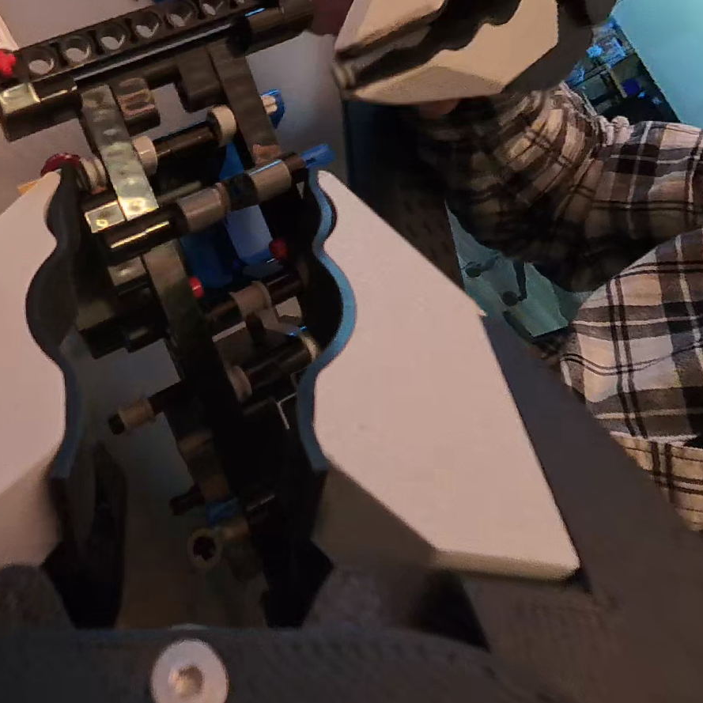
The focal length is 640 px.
<question>Identify the one closer to the camera: the spot at pixel (x=221, y=426) or the spot at pixel (x=685, y=6).</question>
<answer>the spot at pixel (x=221, y=426)</answer>
<question>Which has the lower depth value, the spot at pixel (x=307, y=406) or the spot at pixel (x=677, y=213)?</question>
<answer>the spot at pixel (x=307, y=406)</answer>
<question>Can you tell me which is farther away, the spot at pixel (x=59, y=325) or the spot at pixel (x=110, y=474)?</question>
<answer>the spot at pixel (x=110, y=474)</answer>
<question>From this vantage point, how far off is the spot at pixel (x=274, y=560)?</question>
<answer>14.9 cm</answer>
<question>Determine the distance from the spot at pixel (x=221, y=426) to the spot at pixel (x=677, y=213).</question>
<answer>37.9 cm</answer>
<question>Determine the distance from the spot at pixel (x=274, y=560) to the spot at pixel (x=59, y=325).</question>
<answer>7.6 cm</answer>
